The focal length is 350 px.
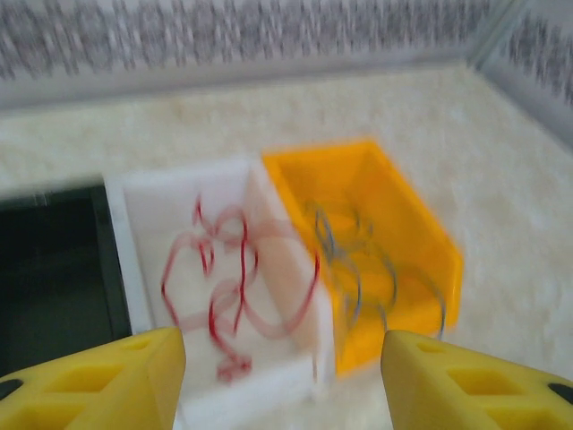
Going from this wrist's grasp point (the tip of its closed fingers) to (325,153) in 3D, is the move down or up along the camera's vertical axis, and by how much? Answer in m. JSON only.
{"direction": "up", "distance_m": 0.092}

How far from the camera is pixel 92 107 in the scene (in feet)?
1.339

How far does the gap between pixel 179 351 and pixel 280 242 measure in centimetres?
17.4

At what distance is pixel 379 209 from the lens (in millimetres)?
342

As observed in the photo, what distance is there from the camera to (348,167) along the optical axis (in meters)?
0.345

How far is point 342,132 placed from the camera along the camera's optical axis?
466 mm

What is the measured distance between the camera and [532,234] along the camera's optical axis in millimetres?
418

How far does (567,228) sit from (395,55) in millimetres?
360

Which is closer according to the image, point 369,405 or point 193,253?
point 369,405

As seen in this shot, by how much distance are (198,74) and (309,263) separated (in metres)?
0.325

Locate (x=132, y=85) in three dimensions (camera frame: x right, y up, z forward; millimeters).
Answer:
(-179, 161, 425)

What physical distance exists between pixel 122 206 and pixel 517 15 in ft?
2.274

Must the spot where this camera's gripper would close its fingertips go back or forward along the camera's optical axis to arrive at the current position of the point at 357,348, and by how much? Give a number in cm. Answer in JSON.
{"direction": "forward", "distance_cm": 15.6}

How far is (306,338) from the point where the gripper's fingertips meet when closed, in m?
0.169

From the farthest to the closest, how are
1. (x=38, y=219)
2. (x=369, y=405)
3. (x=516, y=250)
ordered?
1. (x=516, y=250)
2. (x=369, y=405)
3. (x=38, y=219)

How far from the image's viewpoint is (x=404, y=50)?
58.2cm

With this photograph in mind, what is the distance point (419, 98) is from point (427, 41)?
4.71 inches

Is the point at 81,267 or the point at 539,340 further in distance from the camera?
the point at 539,340

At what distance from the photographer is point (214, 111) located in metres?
0.442

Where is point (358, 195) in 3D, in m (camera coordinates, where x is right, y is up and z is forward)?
(0.081, 0.023, 0.366)

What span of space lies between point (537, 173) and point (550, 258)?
15.3 cm

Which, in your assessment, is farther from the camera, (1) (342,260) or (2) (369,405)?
(1) (342,260)

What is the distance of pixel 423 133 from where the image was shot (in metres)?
0.497

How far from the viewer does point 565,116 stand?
1.840ft

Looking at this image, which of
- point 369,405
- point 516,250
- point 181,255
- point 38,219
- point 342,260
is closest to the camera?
point 38,219

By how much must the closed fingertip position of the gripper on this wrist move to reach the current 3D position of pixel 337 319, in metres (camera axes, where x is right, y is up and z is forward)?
(0.037, -0.033, 0.140)

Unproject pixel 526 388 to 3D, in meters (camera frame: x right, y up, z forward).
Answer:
(0.045, -0.031, 0.063)
